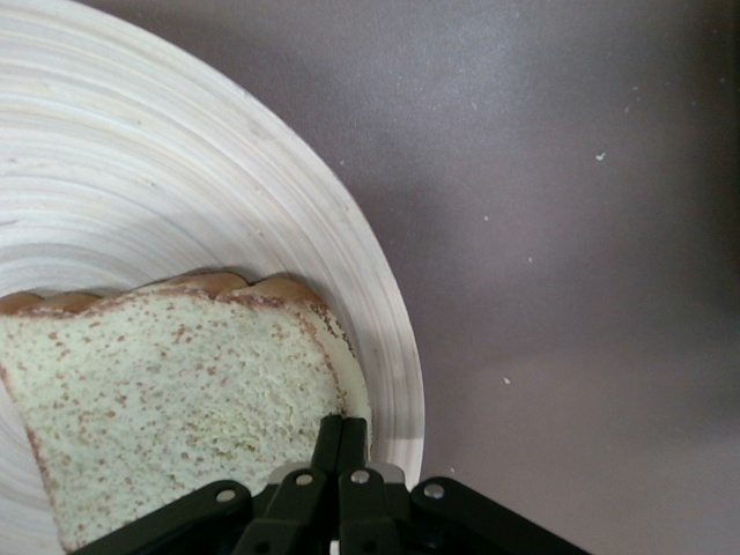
Depth of the spot at (177, 471) from the viewer (inches)? Roughly is fine.

7

Distance from the spot at (294, 319) to the plate at pixel (174, 175) (inches)? Roughly is fine.

3

is the spot at (424, 86) nearer to camera compared to the spot at (673, 303)
(Y/N)

Y

